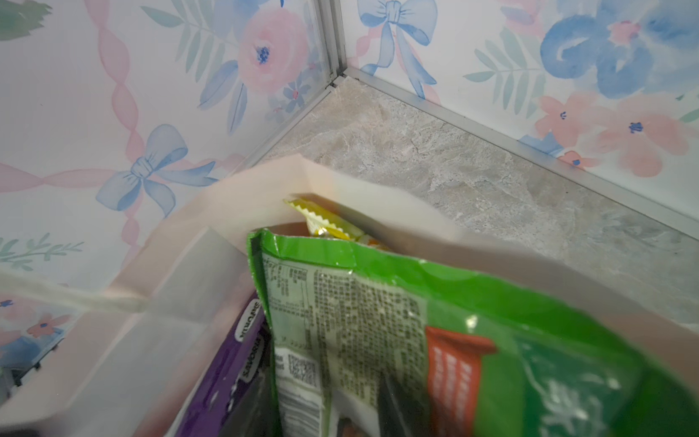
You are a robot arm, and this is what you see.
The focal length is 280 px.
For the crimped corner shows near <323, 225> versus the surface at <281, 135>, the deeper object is the surface at <281, 135>.
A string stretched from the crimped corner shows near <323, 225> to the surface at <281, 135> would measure 431 mm.
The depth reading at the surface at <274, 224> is 124 mm.
